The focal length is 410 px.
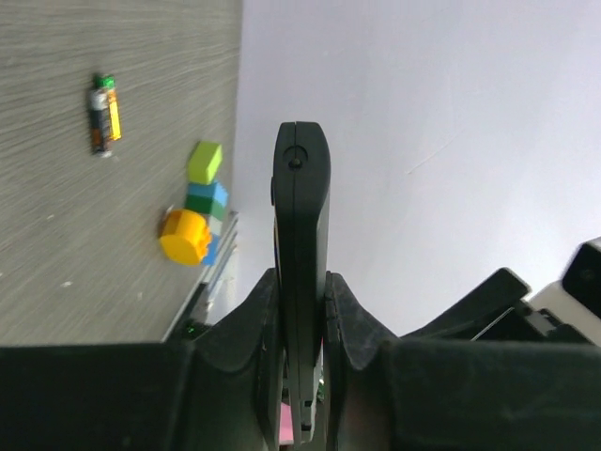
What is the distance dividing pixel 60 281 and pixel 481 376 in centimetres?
28.1

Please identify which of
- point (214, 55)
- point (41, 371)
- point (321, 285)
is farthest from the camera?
point (214, 55)

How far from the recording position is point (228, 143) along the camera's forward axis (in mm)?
635

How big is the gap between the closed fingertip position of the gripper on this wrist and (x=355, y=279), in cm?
69.2

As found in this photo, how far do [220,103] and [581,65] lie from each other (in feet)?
1.81

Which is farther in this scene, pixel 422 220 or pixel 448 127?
pixel 422 220

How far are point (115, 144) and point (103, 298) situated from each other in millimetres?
119

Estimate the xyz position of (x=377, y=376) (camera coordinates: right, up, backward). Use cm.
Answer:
(0.7, -1.4, -3.7)

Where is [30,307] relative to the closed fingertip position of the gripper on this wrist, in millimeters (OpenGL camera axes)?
(-154, -28, -83)

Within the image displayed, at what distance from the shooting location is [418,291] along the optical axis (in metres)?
0.83

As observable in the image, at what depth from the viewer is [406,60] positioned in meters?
0.63

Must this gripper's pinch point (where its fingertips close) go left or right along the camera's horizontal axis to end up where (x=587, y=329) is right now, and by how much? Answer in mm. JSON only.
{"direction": "right", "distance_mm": 174}

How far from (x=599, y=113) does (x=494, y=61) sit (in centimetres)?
19.8

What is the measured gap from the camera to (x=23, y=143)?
0.679 feet

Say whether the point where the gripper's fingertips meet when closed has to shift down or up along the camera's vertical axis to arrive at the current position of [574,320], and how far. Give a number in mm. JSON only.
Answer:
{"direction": "down", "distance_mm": 40}

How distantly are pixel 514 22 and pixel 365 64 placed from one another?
22.5 centimetres

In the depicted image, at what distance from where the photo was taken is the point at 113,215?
0.31 metres

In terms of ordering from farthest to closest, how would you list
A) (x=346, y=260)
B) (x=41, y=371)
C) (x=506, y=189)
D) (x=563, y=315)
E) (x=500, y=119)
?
(x=346, y=260), (x=506, y=189), (x=500, y=119), (x=563, y=315), (x=41, y=371)

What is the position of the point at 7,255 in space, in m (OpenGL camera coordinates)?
(-0.150, -0.015, -0.209)

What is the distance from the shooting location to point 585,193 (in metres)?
0.70

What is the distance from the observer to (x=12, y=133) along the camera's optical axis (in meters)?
0.20

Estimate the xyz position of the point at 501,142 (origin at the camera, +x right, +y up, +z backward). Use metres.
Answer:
(0.342, 0.141, -0.678)

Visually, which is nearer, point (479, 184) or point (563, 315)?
point (563, 315)

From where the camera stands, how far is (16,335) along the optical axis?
224 millimetres

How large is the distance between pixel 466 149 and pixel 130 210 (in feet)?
1.85

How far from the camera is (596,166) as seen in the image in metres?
0.68

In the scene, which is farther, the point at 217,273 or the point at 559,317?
the point at 217,273
